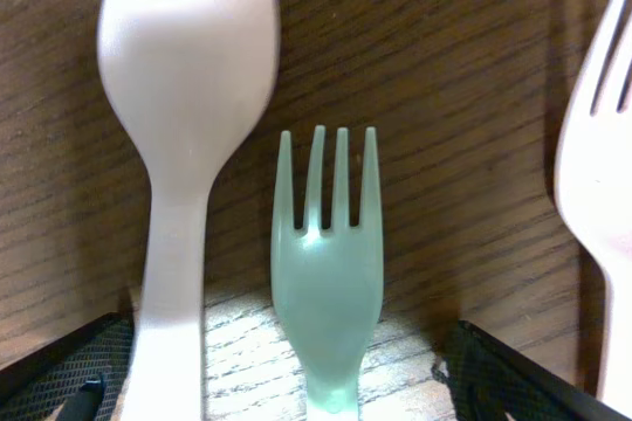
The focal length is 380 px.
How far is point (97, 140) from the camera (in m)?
0.085
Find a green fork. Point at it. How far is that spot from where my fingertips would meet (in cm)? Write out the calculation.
Where the fingertips would meet: at (284, 348), depth ~ 9.5 cm
Green fork: at (324, 269), depth ~ 8.6 cm
Ahead = object depth - fingertip depth = 8.6 - 9.5 = -0.9 cm
Right of the fingertips ~ 0.9 cm
Down from the fingertips ~ -2.1 cm
Straight-line distance = sqrt(ahead**2 + right**2 + down**2) = sqrt((-0.9)**2 + 0.9**2 + (-2.1)**2) = 2.5 cm
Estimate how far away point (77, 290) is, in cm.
9.5
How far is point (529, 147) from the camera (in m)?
0.083
